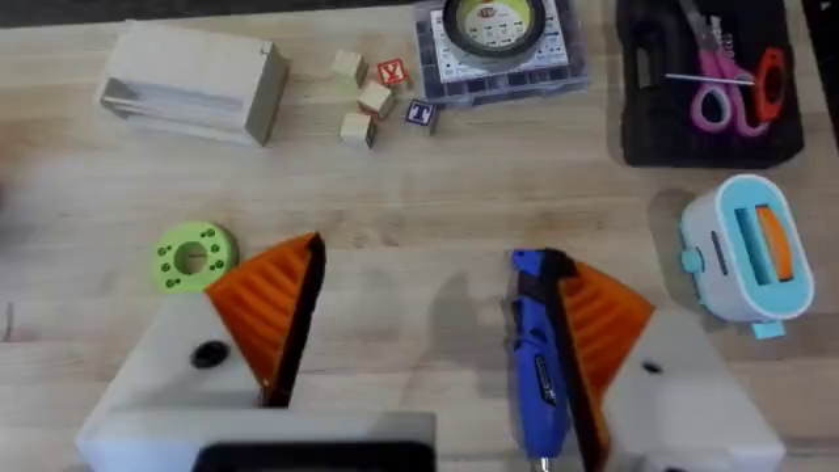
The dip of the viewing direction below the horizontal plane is 77°.
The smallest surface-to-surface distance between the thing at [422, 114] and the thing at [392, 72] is 29 millimeters.
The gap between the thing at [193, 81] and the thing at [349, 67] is 59 millimeters.
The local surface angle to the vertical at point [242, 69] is 89°.
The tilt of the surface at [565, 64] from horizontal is 8°.
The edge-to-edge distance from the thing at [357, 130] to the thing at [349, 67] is 46 millimeters.
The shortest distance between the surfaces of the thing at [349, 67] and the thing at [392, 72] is 18 millimeters.
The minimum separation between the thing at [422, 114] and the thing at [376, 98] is 23 millimeters.
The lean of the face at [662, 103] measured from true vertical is 80°.
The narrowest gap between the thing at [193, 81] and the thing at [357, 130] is 89 millimeters.
